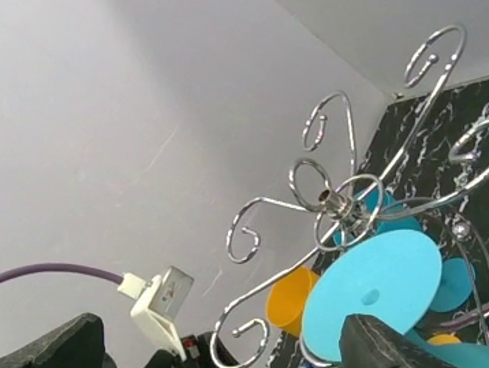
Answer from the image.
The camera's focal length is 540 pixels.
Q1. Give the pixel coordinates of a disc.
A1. x=373, y=290

